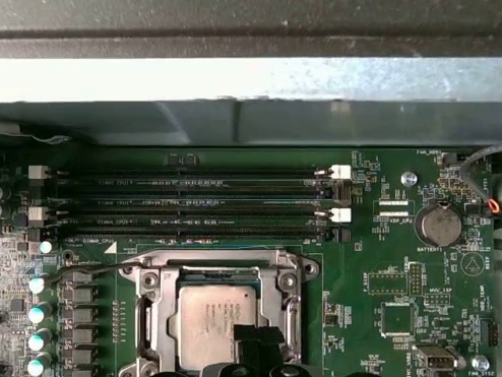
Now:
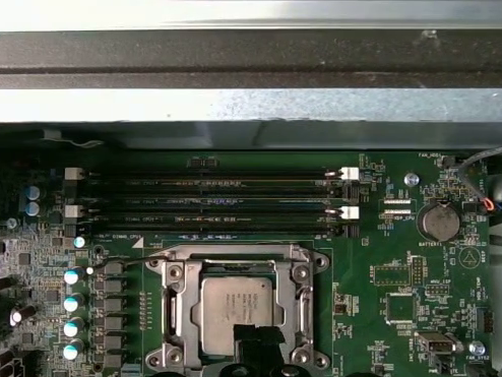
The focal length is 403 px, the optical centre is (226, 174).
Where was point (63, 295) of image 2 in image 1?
[29, 304]
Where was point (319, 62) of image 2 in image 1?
[280, 22]
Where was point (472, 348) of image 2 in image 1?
[475, 363]
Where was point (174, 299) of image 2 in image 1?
[149, 309]
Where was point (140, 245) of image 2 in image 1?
[113, 250]
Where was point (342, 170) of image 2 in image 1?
[333, 168]
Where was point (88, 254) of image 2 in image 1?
[57, 260]
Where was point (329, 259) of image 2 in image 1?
[319, 266]
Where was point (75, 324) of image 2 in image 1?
[41, 337]
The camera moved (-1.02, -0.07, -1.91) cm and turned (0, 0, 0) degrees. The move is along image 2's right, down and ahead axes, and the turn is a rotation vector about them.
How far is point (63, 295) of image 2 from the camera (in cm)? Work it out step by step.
In image 1: (29, 304)
Lens distortion: small
Without the rotation = (29, 304) rotated by (0, 0, 0) degrees = (29, 304)
Parallax in x = 29 - 63 = -34 px
Pixels from centre = 29 - 226 = -197 px
Depth = (focal length * move right - pixels from centre * move ahead) / parallax = (403 * (-1.02) - (-197) * (-1.91)) / (-34) = (-411.06 - 376.27) / (-34) = -787.33 / (-34) = 23.2 cm
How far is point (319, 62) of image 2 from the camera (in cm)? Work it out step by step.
In image 1: (280, 22)
Lens distortion: small
Without the rotation = (280, 22) rotated by (0, 0, 0) degrees = (280, 22)
Parallax in y = 22 - 62 = -40 px
Pixels from centre = 22 - 174 = -152 px
Depth = (focal length * move down - pixels from centre * move ahead) / parallax = (403 * (-0.07) - (-152) * (-1.91)) / (-40) = (-28.21 - 290.32) / (-40) = -318.53 / (-40) = 8.0 cm
